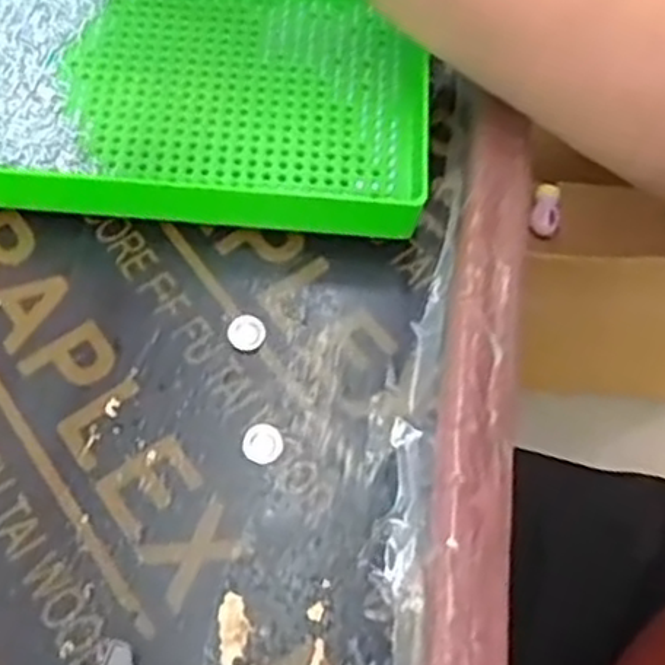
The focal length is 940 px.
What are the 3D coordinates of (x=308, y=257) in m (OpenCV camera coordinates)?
(-0.011, -0.033, 0.414)

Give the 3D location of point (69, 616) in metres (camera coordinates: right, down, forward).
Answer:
(-0.097, 0.104, 0.349)

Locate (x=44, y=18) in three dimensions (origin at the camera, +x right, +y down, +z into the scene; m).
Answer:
(-0.140, -0.153, 0.443)

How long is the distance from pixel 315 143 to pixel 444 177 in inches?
2.44

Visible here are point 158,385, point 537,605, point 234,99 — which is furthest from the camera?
point 537,605

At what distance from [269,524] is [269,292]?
3.94 inches

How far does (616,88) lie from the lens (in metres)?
0.384

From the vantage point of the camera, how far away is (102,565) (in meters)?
0.357

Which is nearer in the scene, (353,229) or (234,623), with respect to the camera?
(234,623)

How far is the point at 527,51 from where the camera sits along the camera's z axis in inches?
15.14

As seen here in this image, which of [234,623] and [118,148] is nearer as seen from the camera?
[234,623]

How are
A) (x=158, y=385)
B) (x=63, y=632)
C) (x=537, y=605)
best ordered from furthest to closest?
(x=537, y=605) → (x=158, y=385) → (x=63, y=632)

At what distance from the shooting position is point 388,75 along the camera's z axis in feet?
1.454

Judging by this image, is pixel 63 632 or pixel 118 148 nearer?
pixel 63 632

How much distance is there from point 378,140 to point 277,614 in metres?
0.210

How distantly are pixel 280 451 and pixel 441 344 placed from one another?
0.269 ft

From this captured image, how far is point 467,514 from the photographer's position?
364mm

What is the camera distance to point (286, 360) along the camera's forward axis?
1.296 ft

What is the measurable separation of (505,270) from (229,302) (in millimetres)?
121

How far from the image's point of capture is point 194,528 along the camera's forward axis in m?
0.364

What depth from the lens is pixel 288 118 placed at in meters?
0.432

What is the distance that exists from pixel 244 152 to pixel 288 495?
156 mm

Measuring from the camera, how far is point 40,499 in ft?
1.199
